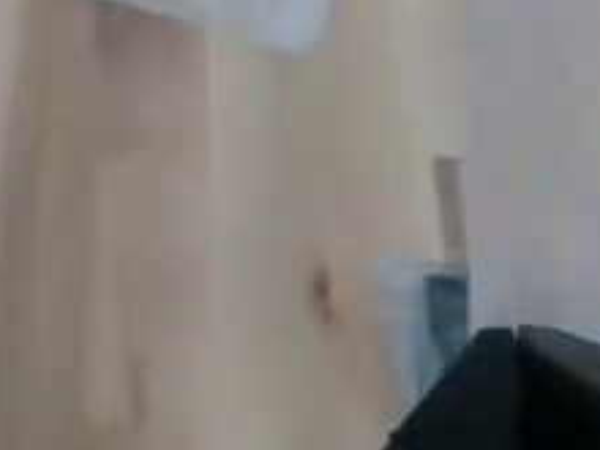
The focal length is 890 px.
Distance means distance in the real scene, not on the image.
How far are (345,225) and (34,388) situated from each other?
12.6 centimetres

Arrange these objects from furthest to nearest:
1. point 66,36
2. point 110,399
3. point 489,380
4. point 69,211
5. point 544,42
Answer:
point 544,42, point 66,36, point 69,211, point 110,399, point 489,380

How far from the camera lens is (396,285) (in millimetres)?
346

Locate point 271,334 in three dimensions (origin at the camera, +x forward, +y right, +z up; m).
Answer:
(0.335, -0.009, -0.040)

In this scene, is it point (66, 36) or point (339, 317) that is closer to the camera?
point (339, 317)

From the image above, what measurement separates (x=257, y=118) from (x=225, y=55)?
31mm

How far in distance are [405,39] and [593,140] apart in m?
0.094

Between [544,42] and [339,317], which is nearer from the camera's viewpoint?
[339,317]

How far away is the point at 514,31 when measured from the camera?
393 mm

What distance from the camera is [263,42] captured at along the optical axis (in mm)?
376

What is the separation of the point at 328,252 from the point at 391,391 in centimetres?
5.9

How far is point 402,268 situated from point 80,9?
0.167 meters

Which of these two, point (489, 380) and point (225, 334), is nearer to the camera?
point (489, 380)

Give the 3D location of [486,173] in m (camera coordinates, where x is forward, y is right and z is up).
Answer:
(0.366, 0.080, 0.022)

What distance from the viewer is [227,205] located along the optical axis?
0.350 m

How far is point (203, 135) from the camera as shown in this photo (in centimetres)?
35.9

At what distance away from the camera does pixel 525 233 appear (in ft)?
1.178

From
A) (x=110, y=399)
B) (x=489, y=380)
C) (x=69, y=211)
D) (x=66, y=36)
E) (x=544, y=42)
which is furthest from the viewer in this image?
(x=544, y=42)

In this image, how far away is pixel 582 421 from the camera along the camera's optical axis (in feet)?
0.256

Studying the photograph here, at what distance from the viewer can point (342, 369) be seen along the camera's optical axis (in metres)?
0.333

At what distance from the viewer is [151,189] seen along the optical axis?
0.349 metres

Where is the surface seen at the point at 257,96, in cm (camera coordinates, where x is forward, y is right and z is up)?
(36.8, -1.6, 5.3)

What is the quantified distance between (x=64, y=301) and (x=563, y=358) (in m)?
0.268
